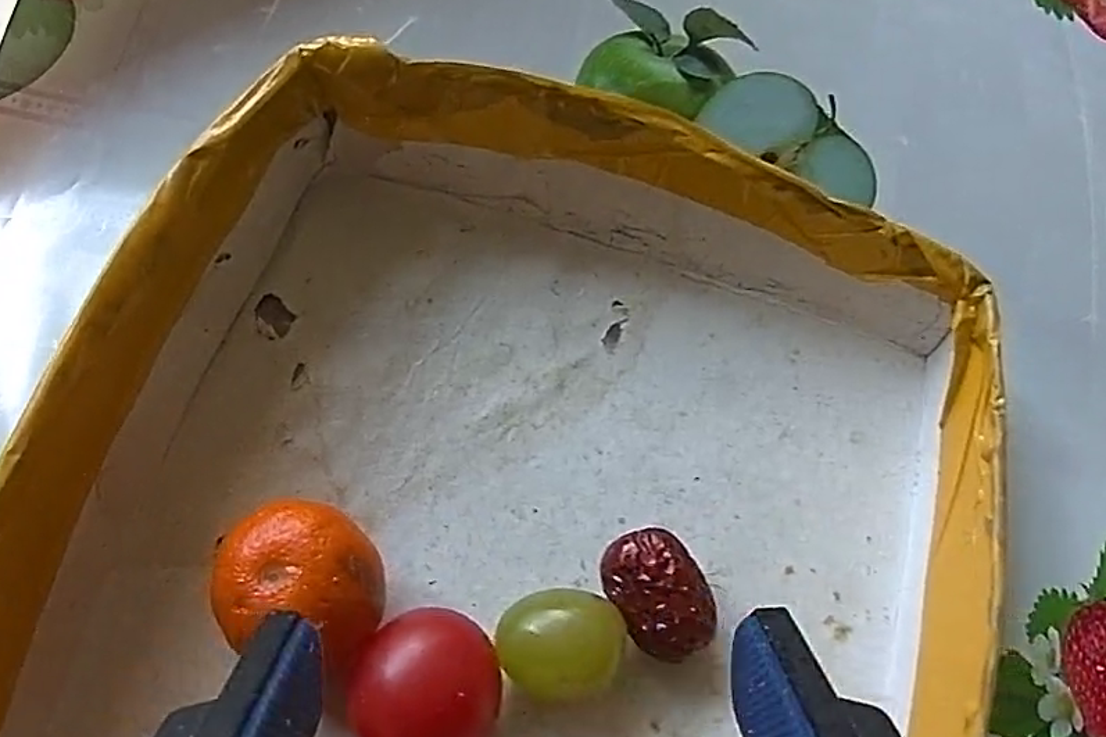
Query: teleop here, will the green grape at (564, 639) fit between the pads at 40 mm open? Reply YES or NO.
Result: YES
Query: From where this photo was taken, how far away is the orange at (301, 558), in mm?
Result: 157
